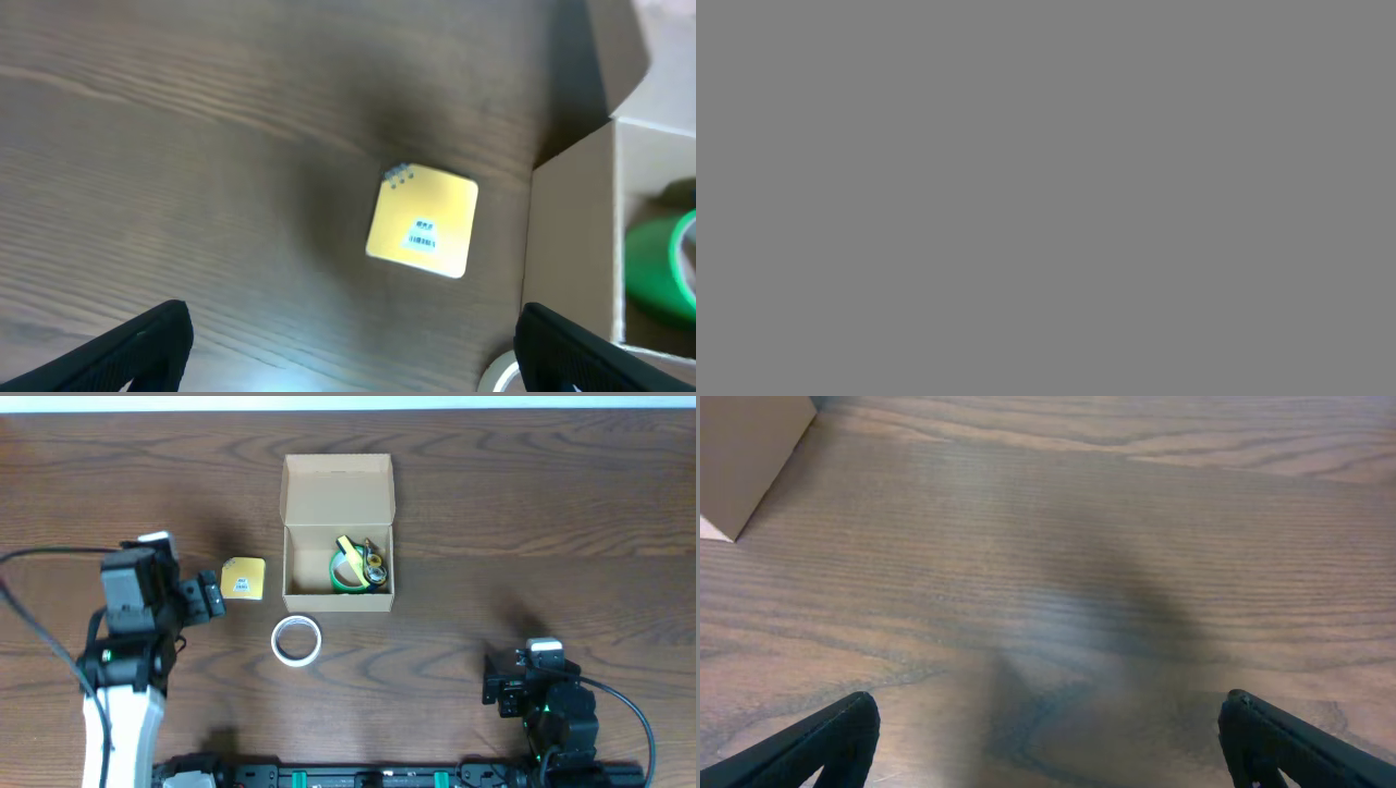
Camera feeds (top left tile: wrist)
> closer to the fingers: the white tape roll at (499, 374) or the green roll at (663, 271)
white tape roll
